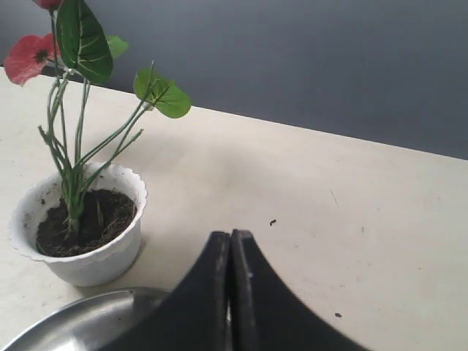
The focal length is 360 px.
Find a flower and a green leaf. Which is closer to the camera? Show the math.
Flower: pixel (25, 62), depth ≈ 45.4 cm
Green leaf: pixel (85, 51), depth ≈ 36.0 cm
Compare the depths: 36.0 < 45.4
Answer: green leaf
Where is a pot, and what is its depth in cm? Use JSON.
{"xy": [93, 268], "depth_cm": 33.8}
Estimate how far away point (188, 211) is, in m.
0.46
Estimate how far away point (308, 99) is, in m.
0.83
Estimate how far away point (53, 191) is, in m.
0.38
